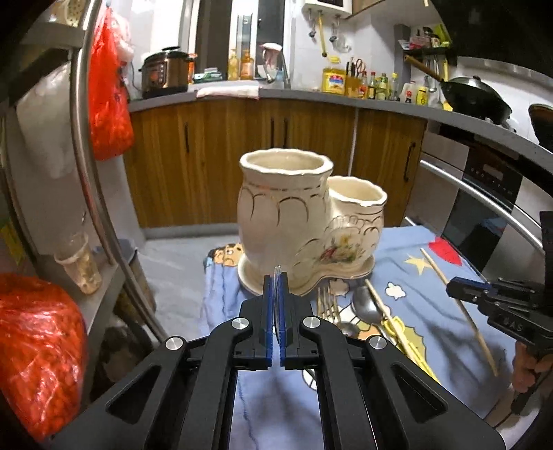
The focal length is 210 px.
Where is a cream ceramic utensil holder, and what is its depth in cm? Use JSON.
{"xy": [306, 222], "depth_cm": 17.6}
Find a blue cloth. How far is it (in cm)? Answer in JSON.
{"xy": [275, 405], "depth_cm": 13.4}
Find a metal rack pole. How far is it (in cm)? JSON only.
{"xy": [104, 232], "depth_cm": 28.5}
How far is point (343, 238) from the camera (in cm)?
21.2
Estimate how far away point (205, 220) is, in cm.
111.9
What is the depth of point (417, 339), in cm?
18.2
